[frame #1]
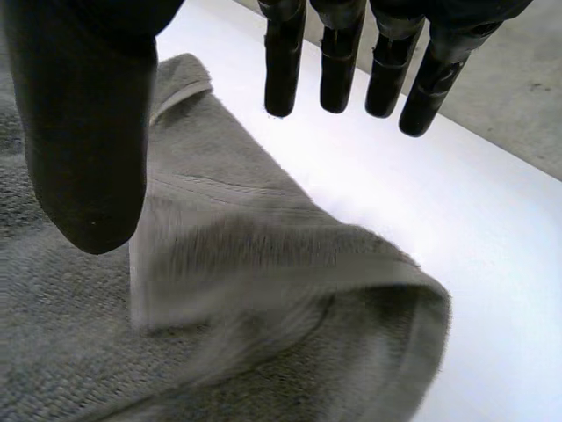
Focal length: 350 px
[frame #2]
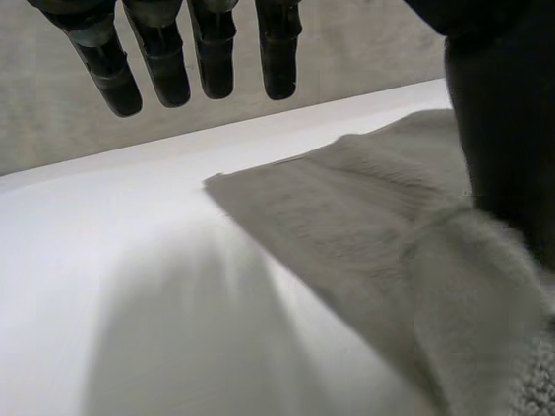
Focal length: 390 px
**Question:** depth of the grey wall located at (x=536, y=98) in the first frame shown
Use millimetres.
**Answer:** 563 mm.

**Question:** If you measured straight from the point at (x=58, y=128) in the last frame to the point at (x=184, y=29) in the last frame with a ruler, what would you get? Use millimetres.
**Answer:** 242 mm.

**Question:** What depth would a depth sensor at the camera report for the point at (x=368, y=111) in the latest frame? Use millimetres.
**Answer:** 605 mm.

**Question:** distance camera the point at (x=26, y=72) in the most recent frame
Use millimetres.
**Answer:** 558 mm.

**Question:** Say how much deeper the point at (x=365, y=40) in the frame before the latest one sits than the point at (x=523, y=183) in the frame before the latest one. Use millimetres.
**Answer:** 128 mm.

